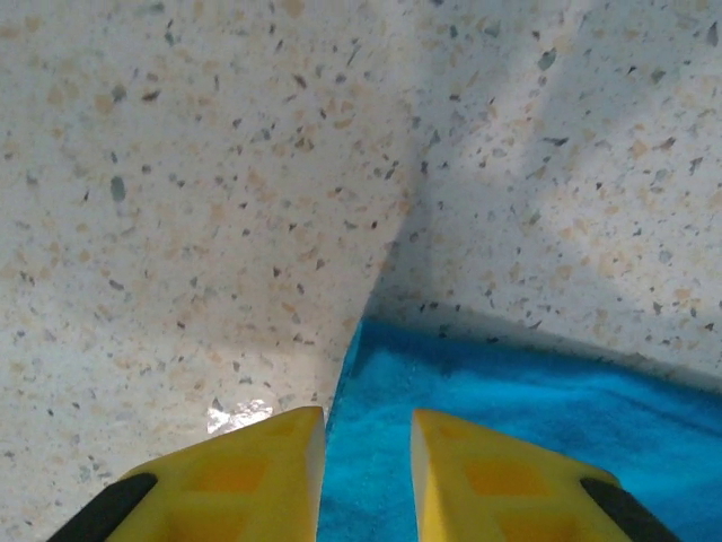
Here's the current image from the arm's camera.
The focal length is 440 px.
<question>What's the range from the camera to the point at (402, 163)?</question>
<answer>9.5 cm</answer>
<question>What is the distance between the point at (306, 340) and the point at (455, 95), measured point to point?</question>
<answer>6.4 cm</answer>
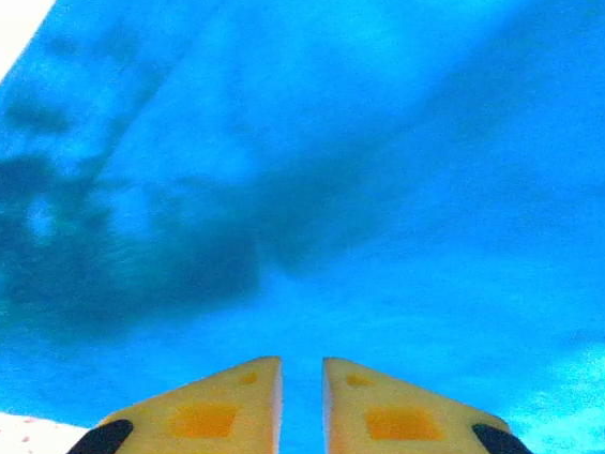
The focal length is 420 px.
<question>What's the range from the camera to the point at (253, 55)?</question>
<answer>8.0 cm</answer>
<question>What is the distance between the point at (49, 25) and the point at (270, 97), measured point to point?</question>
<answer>4.0 cm</answer>
